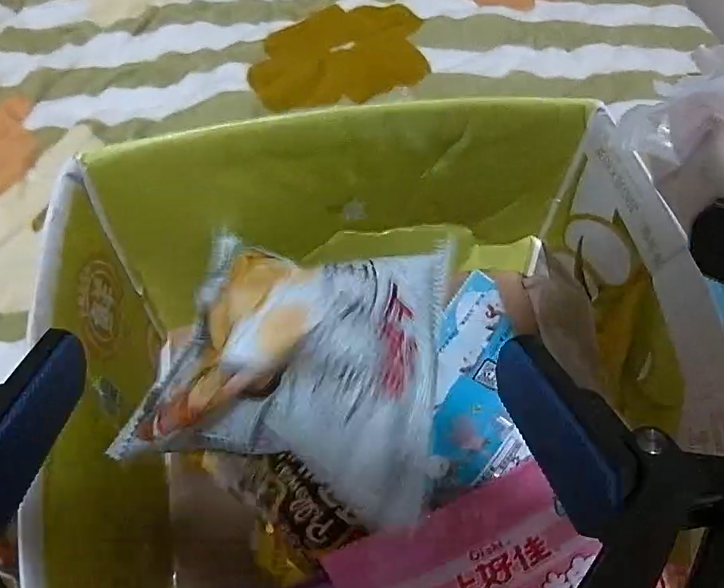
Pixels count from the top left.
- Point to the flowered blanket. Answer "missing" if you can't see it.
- (135, 29)
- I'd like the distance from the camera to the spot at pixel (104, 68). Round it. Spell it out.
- twenty-three inches
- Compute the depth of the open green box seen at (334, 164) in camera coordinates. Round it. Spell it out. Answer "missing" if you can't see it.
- eight inches
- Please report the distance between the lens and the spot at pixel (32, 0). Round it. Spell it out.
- twenty-four inches
